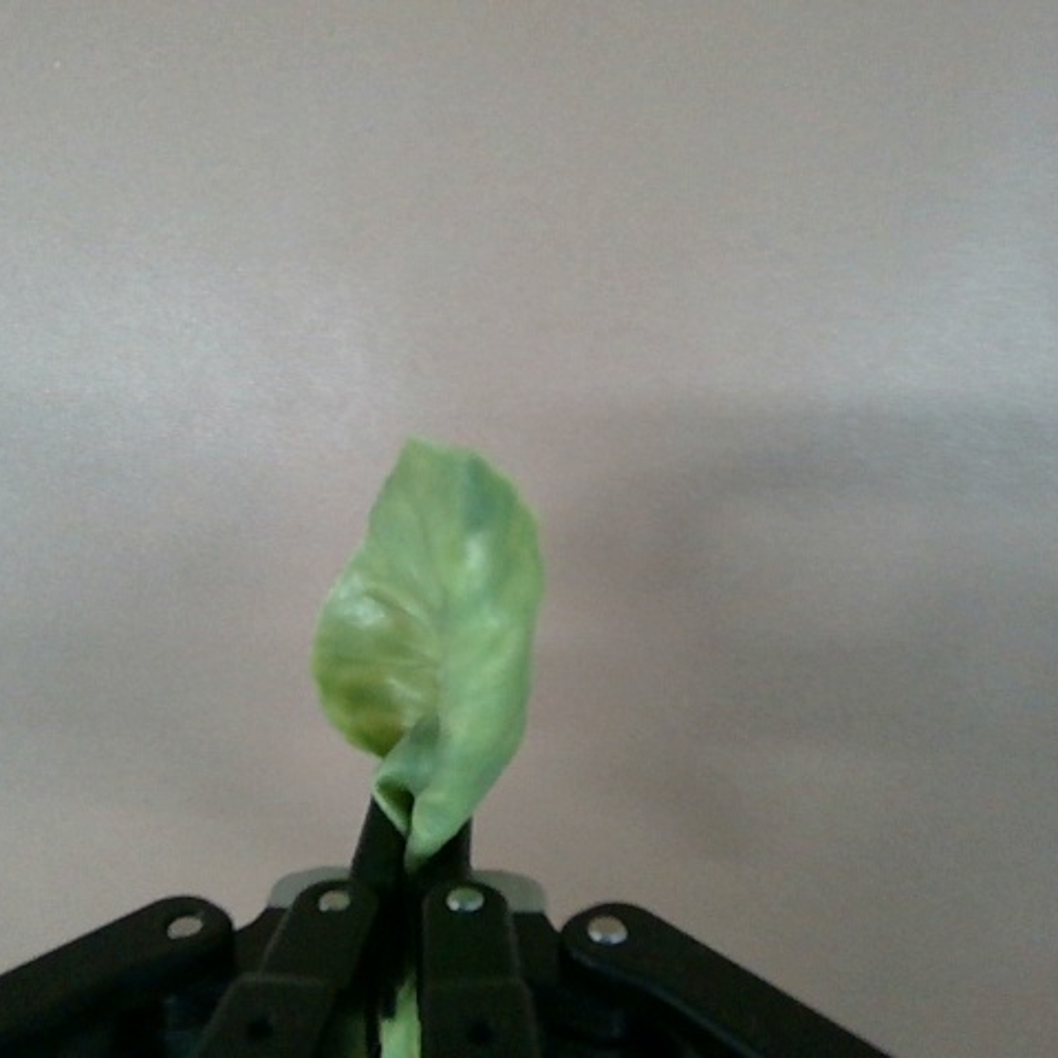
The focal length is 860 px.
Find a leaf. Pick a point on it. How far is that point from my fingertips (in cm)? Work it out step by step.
Where the fingertips would meet: at (420, 861), depth ≈ 16.4 cm
Leaf: at (419, 662), depth ≈ 14.7 cm
Forward = object depth − fingertip depth = 14.7 − 16.4 = -1.7 cm
Right of the fingertips ≈ 0.1 cm
Down from the fingertips ≈ -4.1 cm
Straight-line distance = √(forward² + right² + down²) = √((-1.7)² + 0.1² + (-4.1)²) = 4.4 cm
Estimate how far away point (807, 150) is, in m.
0.266
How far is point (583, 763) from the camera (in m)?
0.300
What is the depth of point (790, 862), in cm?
30.3
